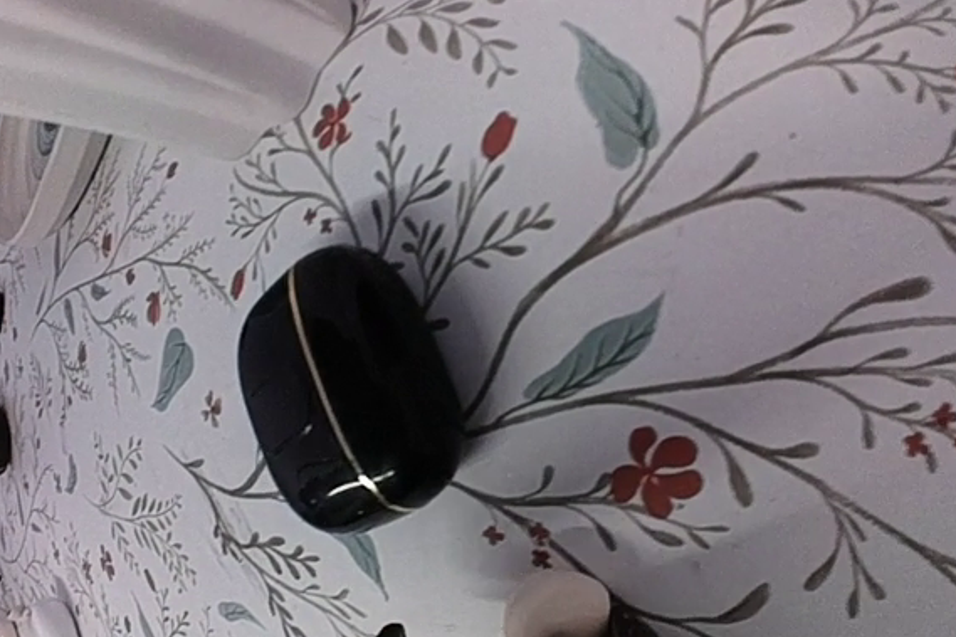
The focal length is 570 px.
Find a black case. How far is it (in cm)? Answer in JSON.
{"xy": [348, 389], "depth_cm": 9.4}
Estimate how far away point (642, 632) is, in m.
0.084
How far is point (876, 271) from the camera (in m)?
0.074
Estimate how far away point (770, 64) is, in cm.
8.0
